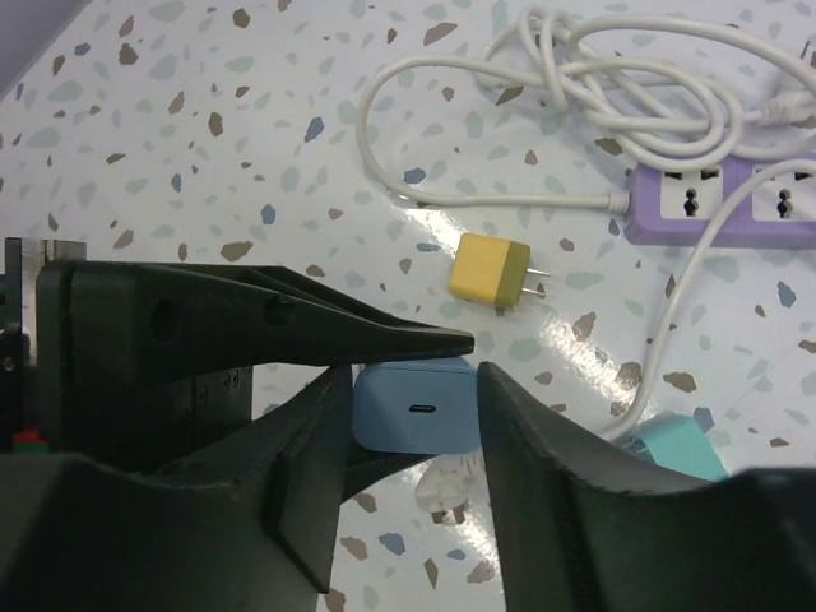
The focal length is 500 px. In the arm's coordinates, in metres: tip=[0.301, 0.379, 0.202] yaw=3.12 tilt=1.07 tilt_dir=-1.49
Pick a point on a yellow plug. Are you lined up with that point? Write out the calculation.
Yellow plug: at (488, 273)
Going straight down, the gripper lands at: (413, 374)
Offset right in the picture ≈ 0.015 m
Offset up in the picture ≈ 0.071 m
Picture right, in the arm's axes = (cos(yaw), sin(yaw)) = (cos(3.12), sin(3.12)) = (-1.000, 0.022)
Picture up, in the arm's axes = (-sin(yaw), cos(yaw)) = (-0.022, -1.000)
Move = offset right * picture right + offset up * picture up = 0.015 * (-1.000, 0.022) + 0.071 * (-0.022, -1.000) = (-0.017, -0.071) m
Goal = tip + move = (0.301, 0.379) + (-0.017, -0.071) = (0.284, 0.308) m
Length of the move = sqrt((-0.017)^2 + (-0.071)^2) = 0.073 m
Lined up (within 0.02 m)? 0.073 >= 0.02, so no
